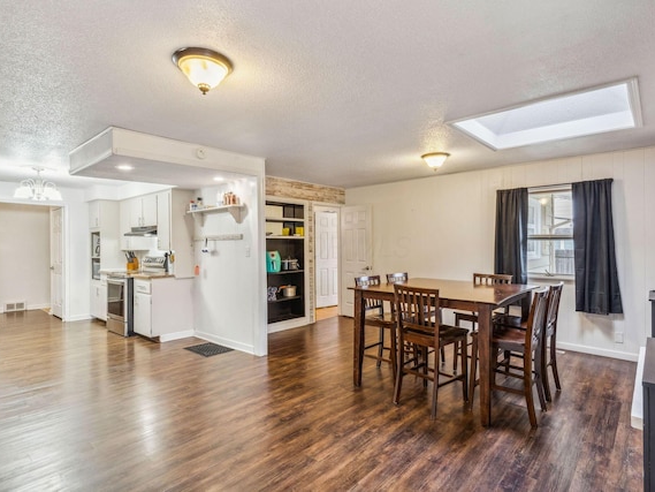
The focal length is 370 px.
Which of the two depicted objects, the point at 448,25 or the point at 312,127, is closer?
the point at 448,25

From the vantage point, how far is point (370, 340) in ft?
17.0

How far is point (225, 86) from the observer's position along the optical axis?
2.56 metres

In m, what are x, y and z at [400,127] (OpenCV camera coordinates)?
(0.68, -1.10, 3.40)

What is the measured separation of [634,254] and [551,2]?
144 inches

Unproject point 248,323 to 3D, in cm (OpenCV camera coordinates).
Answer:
(-100, 98, 469)

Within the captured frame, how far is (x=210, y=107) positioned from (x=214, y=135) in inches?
29.6

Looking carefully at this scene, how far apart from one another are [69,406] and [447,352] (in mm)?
3938

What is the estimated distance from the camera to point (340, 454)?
236 centimetres

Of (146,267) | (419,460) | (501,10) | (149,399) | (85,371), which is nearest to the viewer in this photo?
(501,10)

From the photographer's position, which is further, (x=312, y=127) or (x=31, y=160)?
(x=31, y=160)

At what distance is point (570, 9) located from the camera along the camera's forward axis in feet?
5.58

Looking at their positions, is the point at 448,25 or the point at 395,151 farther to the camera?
the point at 395,151

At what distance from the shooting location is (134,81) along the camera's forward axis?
2.46m

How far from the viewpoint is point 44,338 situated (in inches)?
217

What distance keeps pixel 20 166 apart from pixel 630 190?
759 cm

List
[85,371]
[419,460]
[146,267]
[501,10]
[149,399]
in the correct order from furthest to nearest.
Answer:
[146,267], [85,371], [149,399], [419,460], [501,10]

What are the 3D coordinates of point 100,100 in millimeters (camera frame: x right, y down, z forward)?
(-1684, -1079, 2782)

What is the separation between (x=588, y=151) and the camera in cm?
419

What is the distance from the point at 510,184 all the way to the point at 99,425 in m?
5.22

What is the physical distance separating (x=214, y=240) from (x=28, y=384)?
98.1 inches

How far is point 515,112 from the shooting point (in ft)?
12.2

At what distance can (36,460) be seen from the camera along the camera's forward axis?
2.38 m
